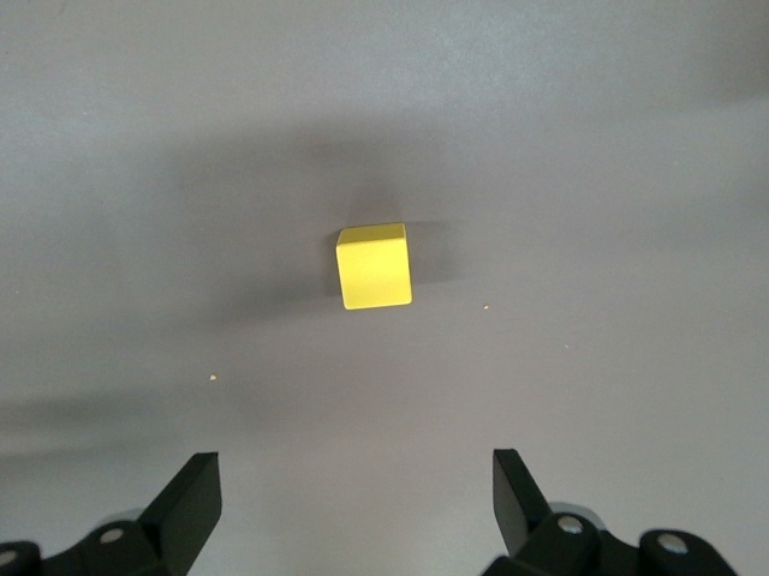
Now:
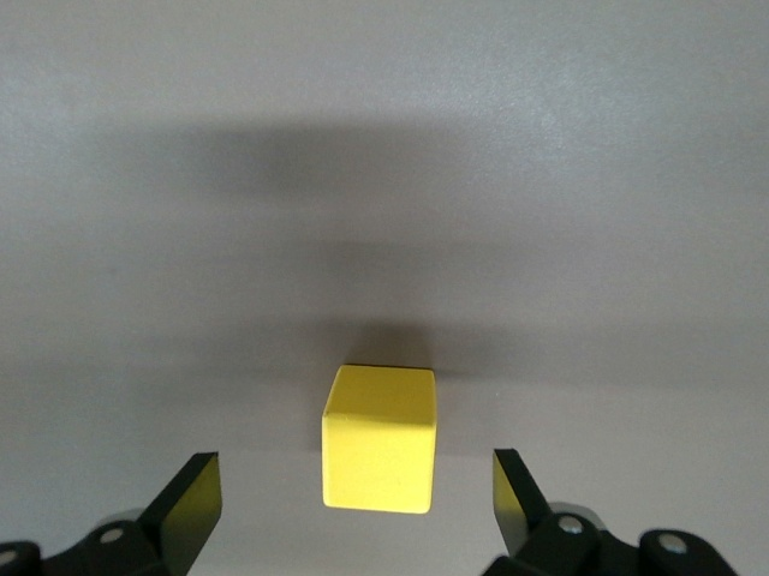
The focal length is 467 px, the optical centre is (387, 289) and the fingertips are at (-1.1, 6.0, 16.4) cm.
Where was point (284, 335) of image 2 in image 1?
[297, 212]
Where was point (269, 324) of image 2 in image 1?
[288, 207]
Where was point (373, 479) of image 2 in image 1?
[373, 284]
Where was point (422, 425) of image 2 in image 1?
[398, 238]
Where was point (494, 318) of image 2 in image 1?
[438, 181]
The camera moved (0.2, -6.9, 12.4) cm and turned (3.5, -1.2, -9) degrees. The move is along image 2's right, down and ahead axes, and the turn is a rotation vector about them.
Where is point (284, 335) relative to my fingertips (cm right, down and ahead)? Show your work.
Match in image 1: (297, 212)
Lens distortion: small
Without the rotation = (297, 212) rotated by (-3.5, 1.2, 9) degrees = (319, 229)
Parallax in y = 229 - 335 = -106 px
Pixels from centre = 229 - 289 = -60 px
Depth = (focal length * move down - pixels from centre * move ahead) / parallax = (467 * (-6.9) - (-60) * 12.4) / (-106) = (-3222.3 - (-744)) / (-106) = -2478.3 / (-106) = 23.4 cm
Right of the camera = (x - centre x) * depth / focal length = (284 - 387) * 23.4 / 467 = -5.2 cm
Down from the camera = (y - centre y) * depth / focal length = (335 - 289) * 23.4 / 467 = 2.3 cm
From the fingertips = (right, down, depth) - fingertips = (-5.2, 2.3, 23.4) - (-1.1, 6.0, 16.4) = (-4.1, -3.7, 7.0) cm
Between the fingers? no
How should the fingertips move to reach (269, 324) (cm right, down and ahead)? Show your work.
Match in image 1: (288, 207)
Lens distortion: small
Without the rotation = (288, 207) rotated by (-3.5, 1.2, 9) degrees = (311, 223)
Parallax in y = 223 - 324 = -101 px
Pixels from centre = 223 - 289 = -66 px
Depth = (focal length * move down - pixels from centre * move ahead) / parallax = (467 * (-6.9) - (-66) * 12.4) / (-101) = (-3222.3 - (-818.4)) / (-101) = -2403.9 / (-101) = 23.8 cm
Right of the camera = (x - centre x) * depth / focal length = (269 - 387) * 23.8 / 467 = -6.0 cm
Down from the camera = (y - centre y) * depth / focal length = (324 - 289) * 23.8 / 467 = 1.8 cm
From the fingertips = (right, down, depth) - fingertips = (-6.0, 1.8, 23.8) - (-1.1, 6.0, 16.4) = (-4.9, -4.2, 7.4) cm
Between the fingers? no
